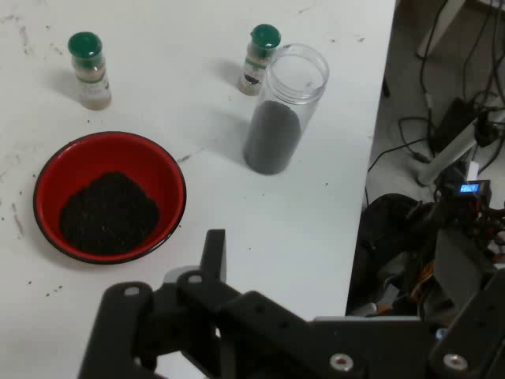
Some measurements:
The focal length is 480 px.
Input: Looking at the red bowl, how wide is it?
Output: 15.3 centimetres
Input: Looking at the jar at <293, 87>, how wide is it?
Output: 5.8 centimetres
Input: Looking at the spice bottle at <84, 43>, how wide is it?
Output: 3.4 centimetres
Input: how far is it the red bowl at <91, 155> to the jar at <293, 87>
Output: 24.6 centimetres
